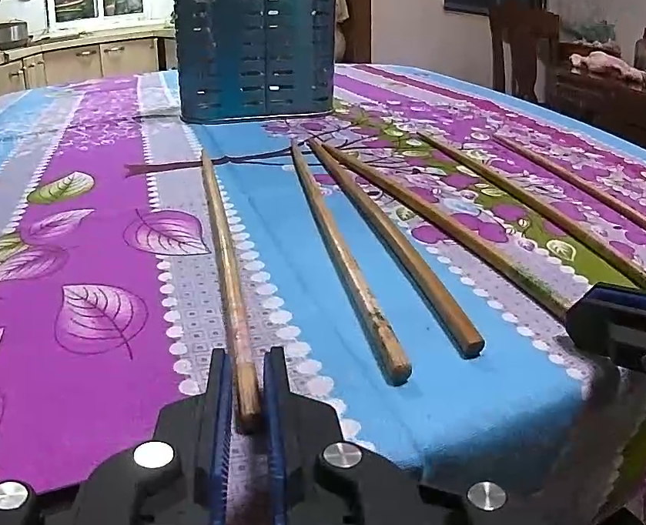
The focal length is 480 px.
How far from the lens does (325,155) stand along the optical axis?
308 millimetres

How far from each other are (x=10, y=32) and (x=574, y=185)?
10.195ft

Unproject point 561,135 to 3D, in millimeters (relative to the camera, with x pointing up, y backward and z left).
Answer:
(125, -435, -252)

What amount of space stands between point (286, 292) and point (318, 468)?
10.1 cm

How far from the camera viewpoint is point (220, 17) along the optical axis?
1.167 ft

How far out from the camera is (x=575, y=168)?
338mm

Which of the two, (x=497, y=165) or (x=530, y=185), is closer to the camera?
(x=530, y=185)

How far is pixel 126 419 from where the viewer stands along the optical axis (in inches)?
4.58

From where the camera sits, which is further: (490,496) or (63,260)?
(63,260)

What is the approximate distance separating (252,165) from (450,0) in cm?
184.9

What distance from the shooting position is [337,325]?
16.0cm

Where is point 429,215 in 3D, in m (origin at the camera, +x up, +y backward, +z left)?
(0.024, -0.239, -0.055)

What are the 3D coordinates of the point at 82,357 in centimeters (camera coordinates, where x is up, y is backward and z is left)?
(-3.1, -13.5, 7.5)

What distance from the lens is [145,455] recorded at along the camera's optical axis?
7.6 cm

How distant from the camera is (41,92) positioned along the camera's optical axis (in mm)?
613

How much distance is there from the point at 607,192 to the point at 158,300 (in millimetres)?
305

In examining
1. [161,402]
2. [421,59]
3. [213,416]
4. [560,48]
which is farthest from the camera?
[560,48]

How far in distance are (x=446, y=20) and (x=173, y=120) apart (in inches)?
67.00

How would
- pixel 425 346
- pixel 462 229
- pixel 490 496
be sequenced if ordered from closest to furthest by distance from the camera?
pixel 490 496 → pixel 425 346 → pixel 462 229

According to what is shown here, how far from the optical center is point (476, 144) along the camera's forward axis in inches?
14.67

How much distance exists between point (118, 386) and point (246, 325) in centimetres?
4.6

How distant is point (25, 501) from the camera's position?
0.059 metres

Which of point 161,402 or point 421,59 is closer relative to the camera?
point 161,402
